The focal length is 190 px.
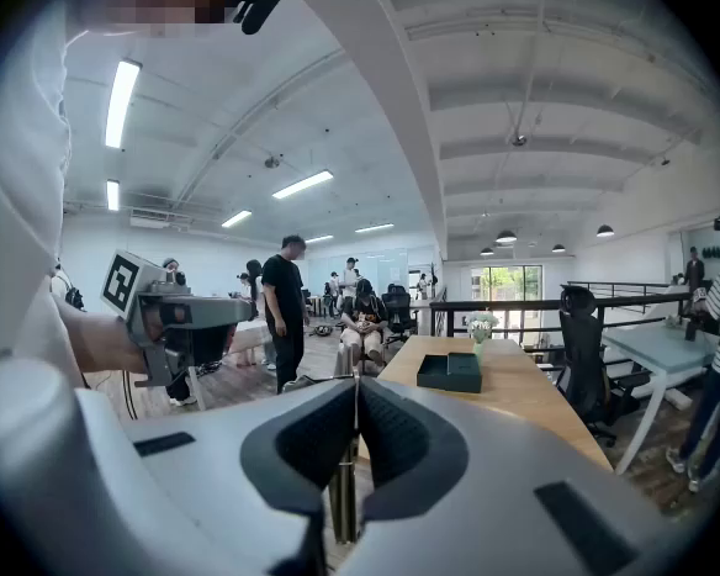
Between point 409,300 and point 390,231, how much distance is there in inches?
138.32

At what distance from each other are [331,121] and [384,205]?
134.69 inches

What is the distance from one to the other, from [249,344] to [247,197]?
13.558 feet

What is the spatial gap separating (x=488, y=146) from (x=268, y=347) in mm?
5153

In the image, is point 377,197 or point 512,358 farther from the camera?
point 377,197

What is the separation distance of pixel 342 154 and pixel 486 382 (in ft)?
12.717

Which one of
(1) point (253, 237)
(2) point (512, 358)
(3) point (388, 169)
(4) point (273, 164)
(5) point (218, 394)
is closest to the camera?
(2) point (512, 358)

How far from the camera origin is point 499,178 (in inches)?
135.07

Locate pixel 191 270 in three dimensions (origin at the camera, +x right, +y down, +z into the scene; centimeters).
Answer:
(-440.8, -46.5, 386.3)

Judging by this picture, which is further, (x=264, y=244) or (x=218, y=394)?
(x=264, y=244)

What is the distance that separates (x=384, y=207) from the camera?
5.588m

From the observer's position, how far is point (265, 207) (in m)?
4.831

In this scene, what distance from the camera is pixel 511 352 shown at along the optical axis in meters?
0.915

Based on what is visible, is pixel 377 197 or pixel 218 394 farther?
pixel 377 197

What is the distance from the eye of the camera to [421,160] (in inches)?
50.35

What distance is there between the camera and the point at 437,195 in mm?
1881

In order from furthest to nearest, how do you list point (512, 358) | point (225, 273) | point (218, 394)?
point (225, 273) → point (218, 394) → point (512, 358)

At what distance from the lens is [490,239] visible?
20.458 feet

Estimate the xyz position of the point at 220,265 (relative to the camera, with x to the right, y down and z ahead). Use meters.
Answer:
(-4.009, -0.647, 4.563)

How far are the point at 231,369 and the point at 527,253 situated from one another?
8976mm

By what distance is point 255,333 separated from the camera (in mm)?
1939

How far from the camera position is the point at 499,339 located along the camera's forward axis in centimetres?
116.1

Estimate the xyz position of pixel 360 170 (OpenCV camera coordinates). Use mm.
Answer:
(15, -2519, 3604)
